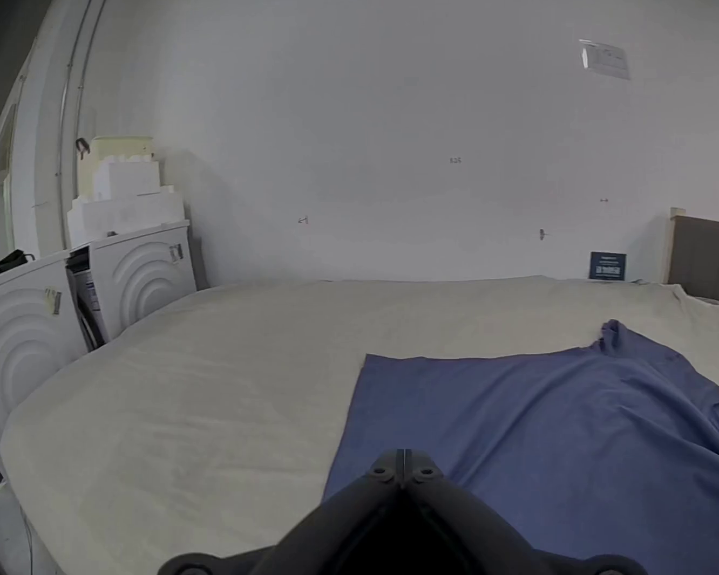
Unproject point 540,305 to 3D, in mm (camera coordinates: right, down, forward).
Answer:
(497, 40, 745)

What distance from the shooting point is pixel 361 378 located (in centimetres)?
48.6

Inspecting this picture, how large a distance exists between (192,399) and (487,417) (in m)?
0.480

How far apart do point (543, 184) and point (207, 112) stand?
5.227 feet

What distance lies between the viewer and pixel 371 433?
0.363 m

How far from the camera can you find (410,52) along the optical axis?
98.9 cm

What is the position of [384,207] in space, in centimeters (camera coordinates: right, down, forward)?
(9.4, -31.9, 118.9)

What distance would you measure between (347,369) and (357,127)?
39.24 inches

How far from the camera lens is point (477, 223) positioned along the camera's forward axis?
3.596 feet

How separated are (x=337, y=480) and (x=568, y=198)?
3.932 feet

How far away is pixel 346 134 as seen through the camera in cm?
115.7

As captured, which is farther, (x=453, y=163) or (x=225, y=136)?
(x=225, y=136)

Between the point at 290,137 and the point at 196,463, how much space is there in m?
1.256

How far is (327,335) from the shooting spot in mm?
680

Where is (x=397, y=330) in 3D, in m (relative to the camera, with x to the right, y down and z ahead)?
(0.084, 0.096, 0.670)

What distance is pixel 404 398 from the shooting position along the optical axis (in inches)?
16.63

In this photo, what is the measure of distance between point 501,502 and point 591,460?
0.428ft

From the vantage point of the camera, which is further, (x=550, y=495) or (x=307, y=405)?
(x=307, y=405)

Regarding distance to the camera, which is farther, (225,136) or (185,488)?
(225,136)

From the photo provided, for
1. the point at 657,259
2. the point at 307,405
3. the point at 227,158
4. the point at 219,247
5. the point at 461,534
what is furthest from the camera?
the point at 219,247

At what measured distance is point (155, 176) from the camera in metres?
1.194

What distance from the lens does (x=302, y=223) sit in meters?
1.310

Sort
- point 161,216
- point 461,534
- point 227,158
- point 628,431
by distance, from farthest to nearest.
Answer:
point 227,158, point 161,216, point 628,431, point 461,534
